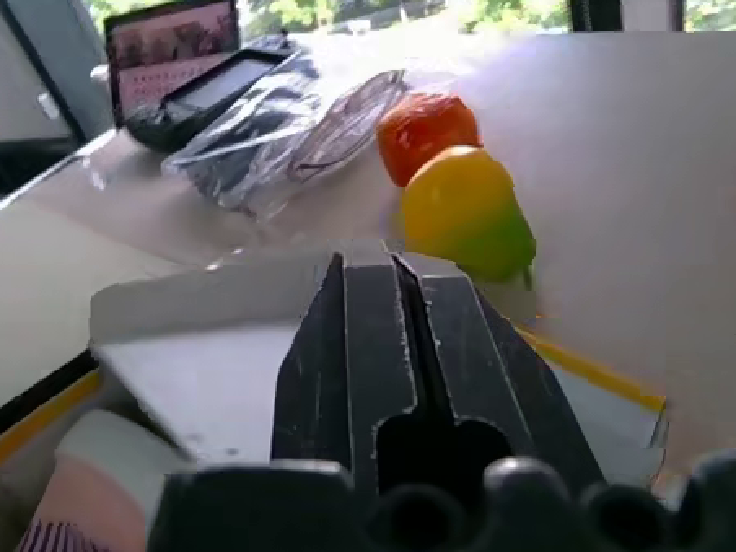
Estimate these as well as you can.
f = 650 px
whats closer to the camera the point at (287, 215) or the point at (476, 357) Answer: The point at (476, 357)
whats closer to the camera the point at (503, 147) or the point at (499, 477) Answer: The point at (499, 477)
whats closer to the camera the point at (536, 188) or the point at (539, 365) Answer: The point at (539, 365)
distance from camera to the point at (137, 232)? Answer: 21.7 in
How far from the point at (539, 365) is the point at (503, 147)? Answer: 16.6 in
how far is the point at (499, 477) from the point at (137, 232) in real life Answer: 21.0 in
